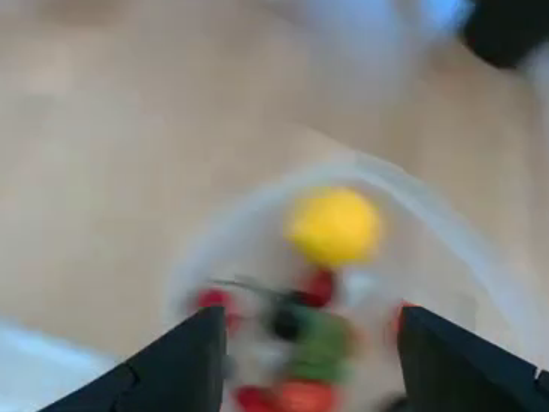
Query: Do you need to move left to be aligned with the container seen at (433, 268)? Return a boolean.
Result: false
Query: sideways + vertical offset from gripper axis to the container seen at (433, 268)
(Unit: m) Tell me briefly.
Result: Move 0.099 meters right and 0.066 meters down.
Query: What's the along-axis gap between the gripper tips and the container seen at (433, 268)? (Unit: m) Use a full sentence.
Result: The axial distance from the jaws to the container seen at (433, 268) is 0.194 meters.
